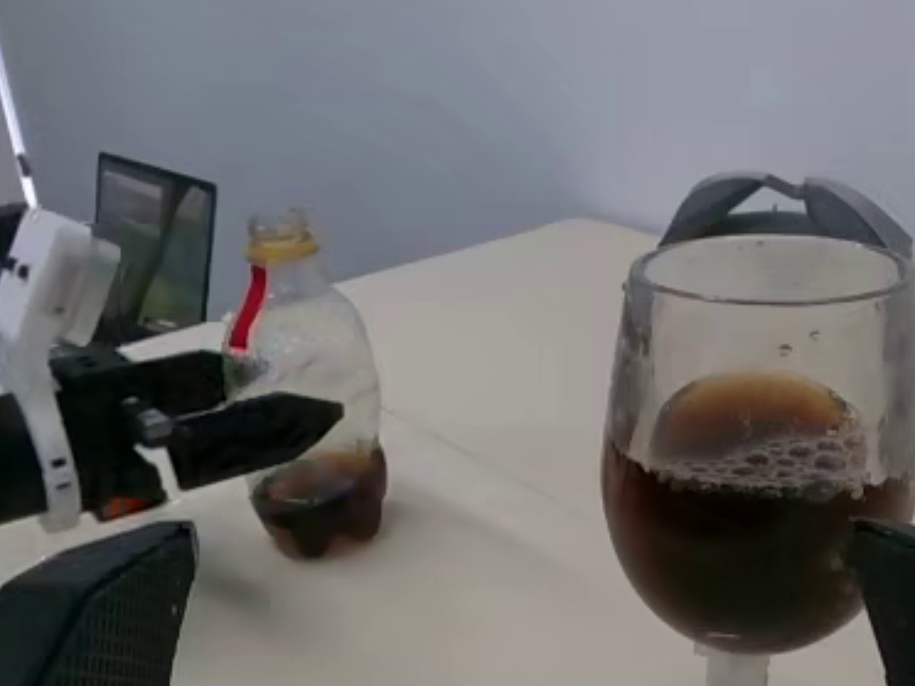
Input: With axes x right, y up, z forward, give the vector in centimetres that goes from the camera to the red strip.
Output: -7.3, 5.9, 40.4
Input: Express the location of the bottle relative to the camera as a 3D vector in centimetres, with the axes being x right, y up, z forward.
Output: -5.3, 5.1, 40.3
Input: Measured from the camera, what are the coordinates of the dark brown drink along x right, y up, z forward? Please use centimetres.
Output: -4.6, -2.1, 42.5
